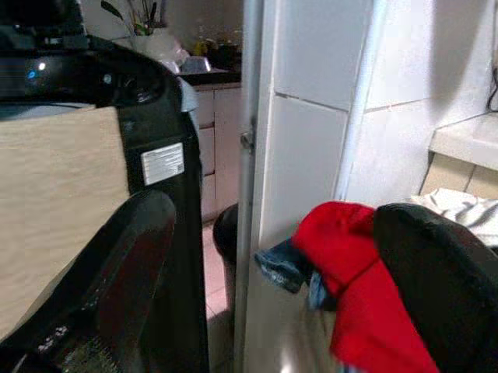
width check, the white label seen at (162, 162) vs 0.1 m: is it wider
nope
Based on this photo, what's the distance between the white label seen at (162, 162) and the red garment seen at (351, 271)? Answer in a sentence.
As the crow flies, the white label seen at (162, 162) to the red garment seen at (351, 271) is 0.269 m.
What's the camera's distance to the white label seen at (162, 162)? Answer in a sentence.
The white label seen at (162, 162) sits 0.405 m from the camera.
